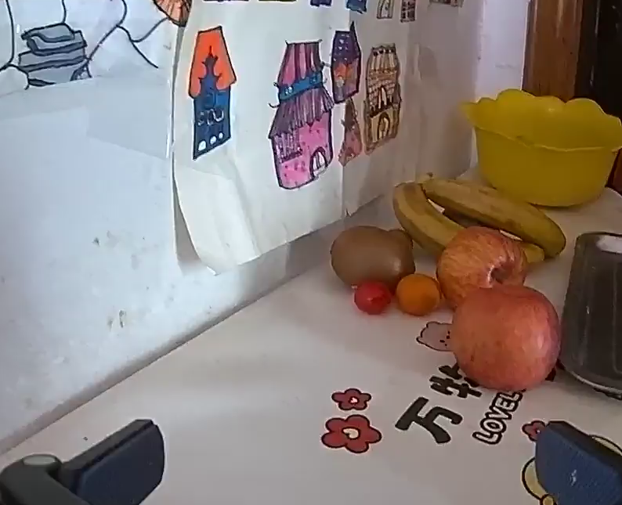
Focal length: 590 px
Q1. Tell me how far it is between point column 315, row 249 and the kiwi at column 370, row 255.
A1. Just about 8 centimeters.

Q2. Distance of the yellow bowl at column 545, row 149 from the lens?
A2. Looks like 59 centimeters.

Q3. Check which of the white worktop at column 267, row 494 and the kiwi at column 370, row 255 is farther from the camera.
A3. The kiwi is further.

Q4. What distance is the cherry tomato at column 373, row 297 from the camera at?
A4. Approximately 42 centimeters.

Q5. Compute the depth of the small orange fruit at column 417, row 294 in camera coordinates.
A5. It's 42 centimeters away.

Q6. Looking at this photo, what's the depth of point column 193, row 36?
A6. The depth is 32 centimeters.

